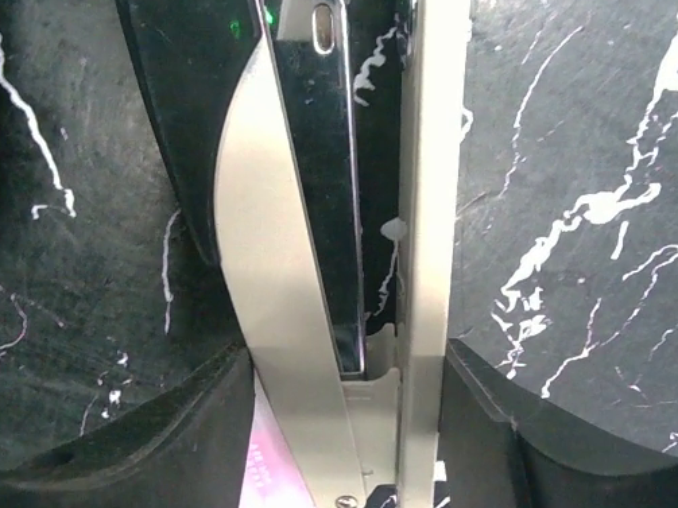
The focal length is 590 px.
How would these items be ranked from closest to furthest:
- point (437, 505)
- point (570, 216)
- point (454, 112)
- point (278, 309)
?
point (454, 112), point (278, 309), point (570, 216), point (437, 505)

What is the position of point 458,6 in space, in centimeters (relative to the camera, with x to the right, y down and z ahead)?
(1.9, -4.0, 9.4)

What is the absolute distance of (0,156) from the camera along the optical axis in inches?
5.33

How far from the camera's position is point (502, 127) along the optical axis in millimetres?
143

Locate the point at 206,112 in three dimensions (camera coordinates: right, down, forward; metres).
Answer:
(-0.024, -0.025, 0.107)

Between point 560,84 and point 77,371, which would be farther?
point 77,371

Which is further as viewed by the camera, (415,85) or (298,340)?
(298,340)

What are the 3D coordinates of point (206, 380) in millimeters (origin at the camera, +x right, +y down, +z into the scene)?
(-25, 24, 109)

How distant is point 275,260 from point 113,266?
2.06 inches

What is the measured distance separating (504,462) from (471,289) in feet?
0.297

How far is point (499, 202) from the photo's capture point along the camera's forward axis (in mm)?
152

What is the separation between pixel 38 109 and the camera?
0.132m

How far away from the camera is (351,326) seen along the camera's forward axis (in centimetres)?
13.6

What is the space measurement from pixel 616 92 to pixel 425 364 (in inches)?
3.22

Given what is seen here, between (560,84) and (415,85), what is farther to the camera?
(560,84)

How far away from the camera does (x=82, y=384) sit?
16.5 cm

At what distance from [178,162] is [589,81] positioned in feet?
0.321

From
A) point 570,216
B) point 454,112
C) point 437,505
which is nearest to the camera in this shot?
point 454,112

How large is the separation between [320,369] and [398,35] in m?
0.078

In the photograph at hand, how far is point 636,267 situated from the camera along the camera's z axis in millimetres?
164

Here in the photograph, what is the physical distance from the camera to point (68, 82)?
0.426 ft

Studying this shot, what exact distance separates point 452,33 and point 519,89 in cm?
5.0

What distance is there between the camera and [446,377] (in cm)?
12.0
